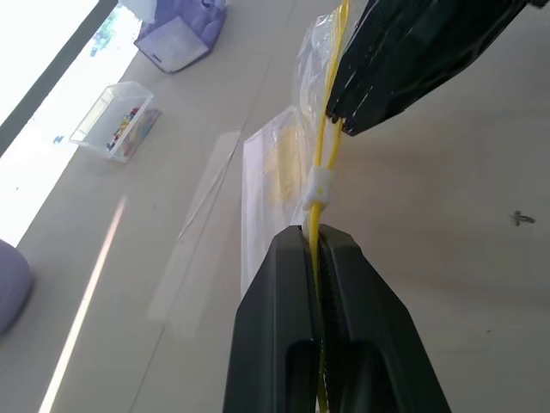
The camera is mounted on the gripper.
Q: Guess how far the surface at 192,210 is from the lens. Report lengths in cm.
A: Close to 29.0 cm.
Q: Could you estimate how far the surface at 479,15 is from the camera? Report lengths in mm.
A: That's 78 mm.
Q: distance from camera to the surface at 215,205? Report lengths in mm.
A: Looks like 276 mm.
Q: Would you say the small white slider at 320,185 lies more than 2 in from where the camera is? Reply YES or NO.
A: YES
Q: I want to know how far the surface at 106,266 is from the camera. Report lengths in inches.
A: Depth: 12.9 in.
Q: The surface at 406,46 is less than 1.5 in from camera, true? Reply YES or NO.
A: NO
